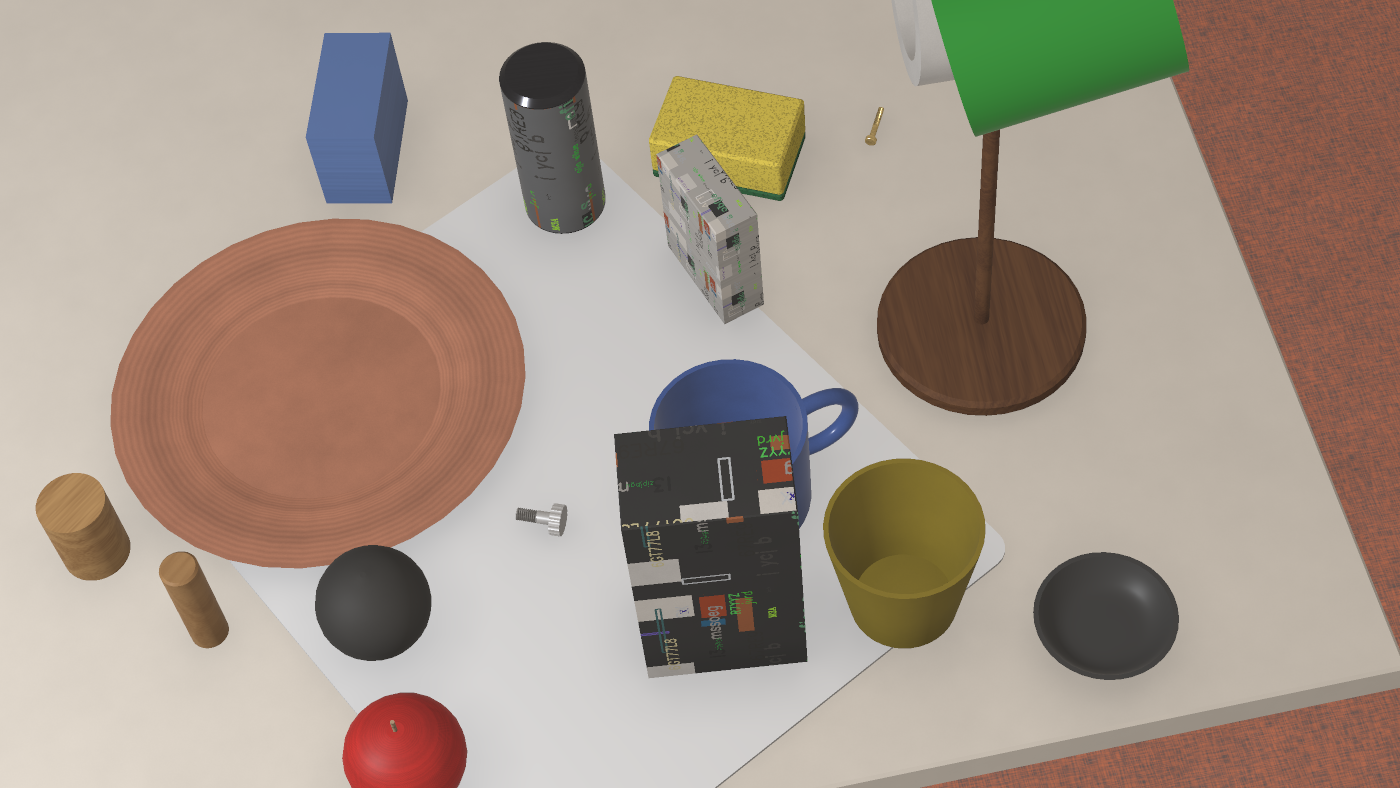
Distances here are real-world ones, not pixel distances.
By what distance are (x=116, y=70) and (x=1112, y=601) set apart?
781 mm

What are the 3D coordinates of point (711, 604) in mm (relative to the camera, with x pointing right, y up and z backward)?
(6, -115, -1334)

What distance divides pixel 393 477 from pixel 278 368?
4.56 inches

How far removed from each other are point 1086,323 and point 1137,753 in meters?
0.811

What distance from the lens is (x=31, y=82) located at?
5.537ft

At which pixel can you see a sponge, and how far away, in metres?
(735, 132), 1.573 metres

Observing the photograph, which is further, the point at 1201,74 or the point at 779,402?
the point at 1201,74

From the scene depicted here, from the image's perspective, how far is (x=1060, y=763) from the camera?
2.222 metres

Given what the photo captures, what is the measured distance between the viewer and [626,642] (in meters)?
1.416

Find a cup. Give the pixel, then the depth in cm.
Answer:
(904,548), 142.7 cm

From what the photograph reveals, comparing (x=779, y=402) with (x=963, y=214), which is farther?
(x=963, y=214)

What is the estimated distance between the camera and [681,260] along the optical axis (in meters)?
1.557

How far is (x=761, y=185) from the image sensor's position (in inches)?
62.15

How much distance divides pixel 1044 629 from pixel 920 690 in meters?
0.079

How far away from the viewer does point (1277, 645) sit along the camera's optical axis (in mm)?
1390

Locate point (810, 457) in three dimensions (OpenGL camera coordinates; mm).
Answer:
(67, -38, -1477)

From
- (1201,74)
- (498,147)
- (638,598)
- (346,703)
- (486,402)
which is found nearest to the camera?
(638,598)

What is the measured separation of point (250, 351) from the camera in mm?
1543

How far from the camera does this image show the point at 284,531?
1.459 metres
